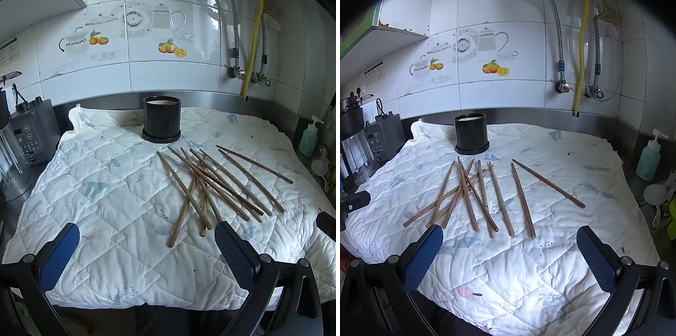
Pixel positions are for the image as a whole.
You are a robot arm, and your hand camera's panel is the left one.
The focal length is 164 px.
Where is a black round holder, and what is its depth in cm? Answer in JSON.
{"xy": [162, 120], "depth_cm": 40.6}
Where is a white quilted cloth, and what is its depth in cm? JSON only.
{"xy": [103, 193], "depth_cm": 30.0}
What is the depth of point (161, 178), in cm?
32.8
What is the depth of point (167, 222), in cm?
24.8
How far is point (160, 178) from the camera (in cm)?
32.8
